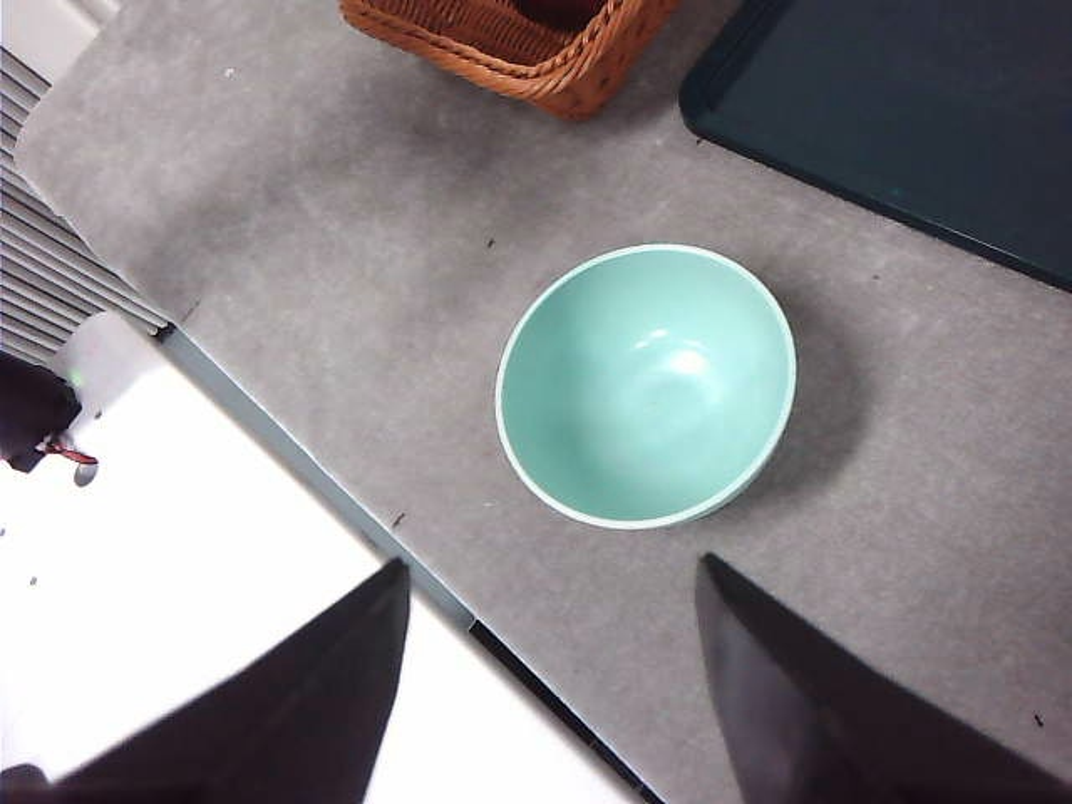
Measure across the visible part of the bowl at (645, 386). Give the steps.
Actual size ≈ 12.0 cm
Edge pixels: (496, 386), (794, 386)
Size in pixels = 794 - 496 = 298 px
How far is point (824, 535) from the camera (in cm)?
30.3
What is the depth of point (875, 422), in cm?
31.1
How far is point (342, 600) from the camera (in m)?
0.11
